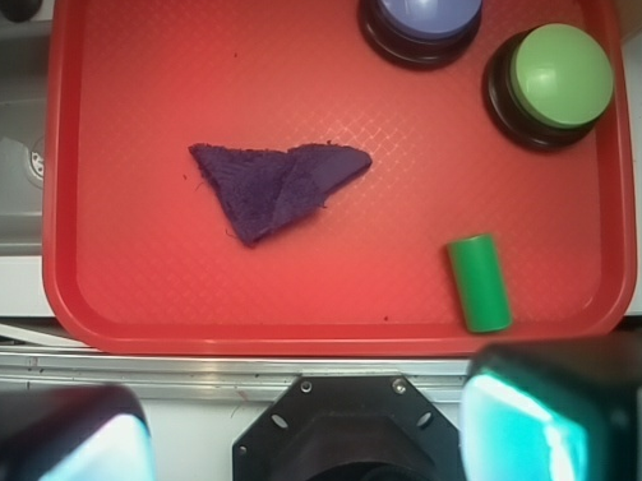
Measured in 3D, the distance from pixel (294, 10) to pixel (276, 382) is 0.26 m.
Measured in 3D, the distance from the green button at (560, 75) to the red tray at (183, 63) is 0.25 m.
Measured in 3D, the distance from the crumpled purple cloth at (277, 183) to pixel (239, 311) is 0.09 m.
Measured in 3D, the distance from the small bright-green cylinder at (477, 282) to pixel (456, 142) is 0.10 m.
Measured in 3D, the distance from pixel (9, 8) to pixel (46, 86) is 0.07 m.
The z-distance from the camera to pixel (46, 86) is 0.30 m.
